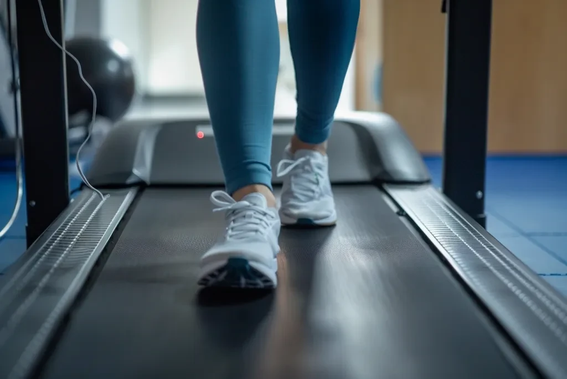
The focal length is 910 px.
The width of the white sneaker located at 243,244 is 0.08 m.
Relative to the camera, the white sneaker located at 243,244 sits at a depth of 1.28 m.
